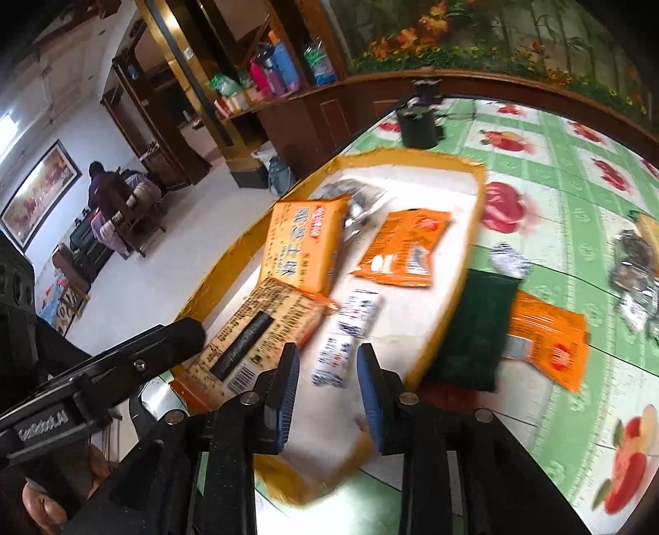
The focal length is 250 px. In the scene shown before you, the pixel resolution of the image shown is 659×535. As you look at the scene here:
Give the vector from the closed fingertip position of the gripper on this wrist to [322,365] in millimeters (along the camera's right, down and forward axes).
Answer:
(-3, 16, 29)

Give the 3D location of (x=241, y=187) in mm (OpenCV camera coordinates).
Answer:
(-845, -971, 2307)

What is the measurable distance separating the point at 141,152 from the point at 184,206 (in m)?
1.948

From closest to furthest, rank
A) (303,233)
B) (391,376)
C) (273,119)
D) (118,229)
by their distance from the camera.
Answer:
(391,376) < (303,233) < (273,119) < (118,229)

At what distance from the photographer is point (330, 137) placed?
4.348ft

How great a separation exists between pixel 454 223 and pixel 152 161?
4439 mm

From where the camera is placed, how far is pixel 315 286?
0.638ft

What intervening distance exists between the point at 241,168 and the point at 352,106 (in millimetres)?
1259

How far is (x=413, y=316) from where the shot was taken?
0.171m

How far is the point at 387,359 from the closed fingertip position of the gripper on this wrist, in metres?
0.052

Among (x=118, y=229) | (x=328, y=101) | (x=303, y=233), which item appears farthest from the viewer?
(x=118, y=229)

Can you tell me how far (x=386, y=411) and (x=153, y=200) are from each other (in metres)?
3.296

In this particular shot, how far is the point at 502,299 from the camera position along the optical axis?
142mm

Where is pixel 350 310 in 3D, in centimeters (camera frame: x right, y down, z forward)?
(1.7, 1.8, 17.5)

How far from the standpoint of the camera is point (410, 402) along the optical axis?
0.240 feet

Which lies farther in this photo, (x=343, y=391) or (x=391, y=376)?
(x=343, y=391)

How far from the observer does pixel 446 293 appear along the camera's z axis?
0.171m

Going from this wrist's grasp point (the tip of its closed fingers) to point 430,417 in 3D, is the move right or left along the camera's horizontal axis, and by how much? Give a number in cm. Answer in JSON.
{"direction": "right", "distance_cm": 3.1}

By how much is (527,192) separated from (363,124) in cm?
134.3

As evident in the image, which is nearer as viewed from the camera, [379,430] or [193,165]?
[379,430]

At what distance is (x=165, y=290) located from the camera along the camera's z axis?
1743mm

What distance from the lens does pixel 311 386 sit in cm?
16.5

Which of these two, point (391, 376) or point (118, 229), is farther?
point (118, 229)

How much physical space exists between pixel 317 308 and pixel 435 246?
11.0 centimetres

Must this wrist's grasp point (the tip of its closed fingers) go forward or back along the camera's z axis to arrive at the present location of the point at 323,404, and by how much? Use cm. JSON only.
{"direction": "forward", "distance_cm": 2.5}

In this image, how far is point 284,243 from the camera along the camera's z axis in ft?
0.708

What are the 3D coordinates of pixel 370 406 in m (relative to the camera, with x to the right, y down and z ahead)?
(0.016, 0.044, 0.082)
